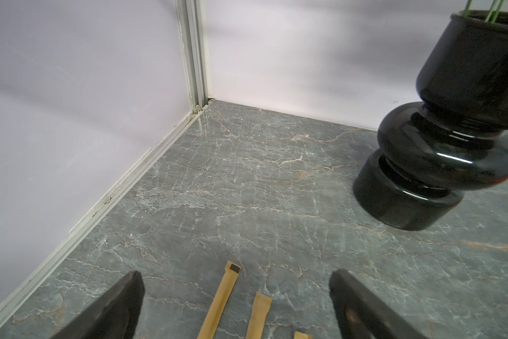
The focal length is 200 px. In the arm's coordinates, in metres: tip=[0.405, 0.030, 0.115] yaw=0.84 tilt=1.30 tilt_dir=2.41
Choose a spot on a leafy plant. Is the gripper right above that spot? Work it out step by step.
Leafy plant: pixel (433, 144)
Spot straight below the gripper: (231, 331)
Offset right in the image ≈ 0.176 m
Offset up in the image ≈ 0.104 m
Image right, in the arm's axes = (cos(yaw), sin(yaw)) = (cos(0.84), sin(0.84)) = (0.667, 0.745)
Image up, in the arm's axes = (-sin(yaw), cos(yaw)) = (-0.745, 0.667)
Move = offset right × image right + offset up × image up = 0.176 × (0.667, 0.745) + 0.104 × (-0.745, 0.667) = (0.040, 0.200) m
Target = tip + move = (0.405, 0.030) + (0.040, 0.200) = (0.445, 0.230) m
Length of the move = √(0.040² + 0.200²) = 0.204 m
Lined up (within 0.02 m)? 0.204 ≥ 0.02, so no
